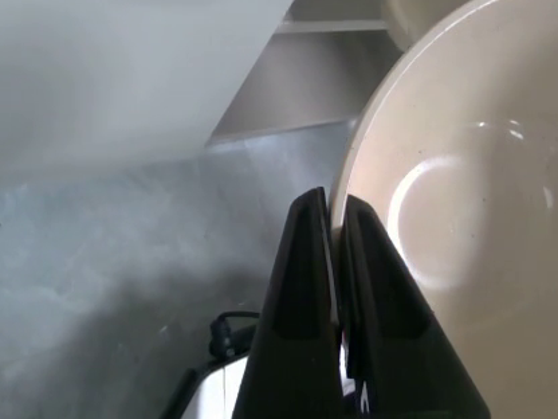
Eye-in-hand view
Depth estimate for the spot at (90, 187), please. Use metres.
Roughly 0.703 metres.
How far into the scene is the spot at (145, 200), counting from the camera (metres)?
0.731 metres from the camera.
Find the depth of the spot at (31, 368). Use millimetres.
I'd say 627 millimetres.
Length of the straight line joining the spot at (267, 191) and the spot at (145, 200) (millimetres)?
Approximately 218 millimetres.
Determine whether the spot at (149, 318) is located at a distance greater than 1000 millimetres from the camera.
no
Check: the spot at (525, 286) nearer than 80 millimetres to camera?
no
